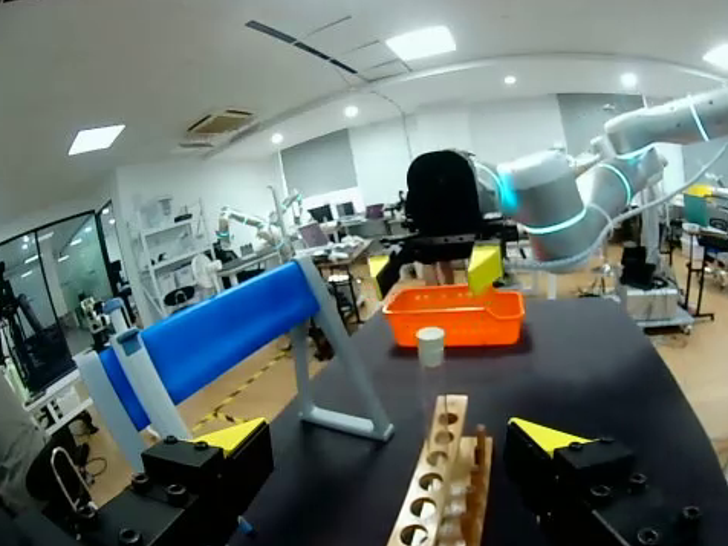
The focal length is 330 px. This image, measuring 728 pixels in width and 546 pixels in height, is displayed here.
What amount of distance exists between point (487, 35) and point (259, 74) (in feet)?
7.43

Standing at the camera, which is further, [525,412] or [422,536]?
[525,412]

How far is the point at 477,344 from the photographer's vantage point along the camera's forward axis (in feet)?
2.05

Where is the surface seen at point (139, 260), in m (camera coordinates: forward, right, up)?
(3.865, -3.222, 0.257)

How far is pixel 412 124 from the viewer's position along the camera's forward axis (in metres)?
5.16

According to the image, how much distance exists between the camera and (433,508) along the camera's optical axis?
22.0 cm

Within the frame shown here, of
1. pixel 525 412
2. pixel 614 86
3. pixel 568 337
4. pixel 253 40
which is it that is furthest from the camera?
pixel 614 86

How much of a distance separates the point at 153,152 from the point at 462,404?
4.94 metres

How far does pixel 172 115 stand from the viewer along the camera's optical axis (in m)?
2.84

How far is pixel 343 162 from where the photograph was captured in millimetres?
5821

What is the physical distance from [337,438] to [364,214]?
532.1cm

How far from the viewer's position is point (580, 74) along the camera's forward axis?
300.2 cm

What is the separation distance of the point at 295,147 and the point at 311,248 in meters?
4.53

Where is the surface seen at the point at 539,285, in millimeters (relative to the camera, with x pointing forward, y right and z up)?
(2845, 1701, -91)

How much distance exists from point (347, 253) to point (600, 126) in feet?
15.80

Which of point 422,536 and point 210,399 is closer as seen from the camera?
point 422,536

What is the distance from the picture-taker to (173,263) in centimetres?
418.0

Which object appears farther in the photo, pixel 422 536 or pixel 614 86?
pixel 614 86

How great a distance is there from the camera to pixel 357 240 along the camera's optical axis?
2597 mm

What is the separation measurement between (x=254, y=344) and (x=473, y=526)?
0.28 metres

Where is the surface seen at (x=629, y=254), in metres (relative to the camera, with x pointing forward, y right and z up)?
(1.925, 2.065, 0.205)

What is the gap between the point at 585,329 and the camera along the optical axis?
0.58 meters

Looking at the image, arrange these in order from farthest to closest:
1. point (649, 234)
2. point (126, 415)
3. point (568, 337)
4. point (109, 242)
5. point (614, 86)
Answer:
point (109, 242), point (614, 86), point (649, 234), point (568, 337), point (126, 415)
